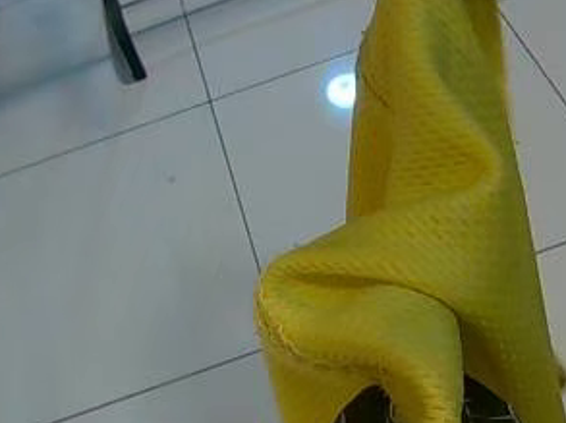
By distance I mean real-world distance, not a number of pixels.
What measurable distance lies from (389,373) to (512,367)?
0.096ft

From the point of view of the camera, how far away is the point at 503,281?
4.13 inches

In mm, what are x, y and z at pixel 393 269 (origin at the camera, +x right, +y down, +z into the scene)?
(15, 8, 103)

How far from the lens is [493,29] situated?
0.549 feet

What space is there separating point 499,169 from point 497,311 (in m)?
0.020

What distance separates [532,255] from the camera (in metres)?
0.117

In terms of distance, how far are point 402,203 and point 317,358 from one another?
0.027 meters

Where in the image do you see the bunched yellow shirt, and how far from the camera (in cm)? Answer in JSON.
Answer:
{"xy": [424, 271], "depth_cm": 10.1}

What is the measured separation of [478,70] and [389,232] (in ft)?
0.123

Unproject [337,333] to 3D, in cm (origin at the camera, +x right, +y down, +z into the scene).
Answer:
(0.7, 1.6, 10.1)

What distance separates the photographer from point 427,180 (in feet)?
0.378

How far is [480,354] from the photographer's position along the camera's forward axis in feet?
0.349

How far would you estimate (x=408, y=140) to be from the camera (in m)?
0.120

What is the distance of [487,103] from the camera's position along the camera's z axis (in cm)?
12.3

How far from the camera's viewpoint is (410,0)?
0.444 feet
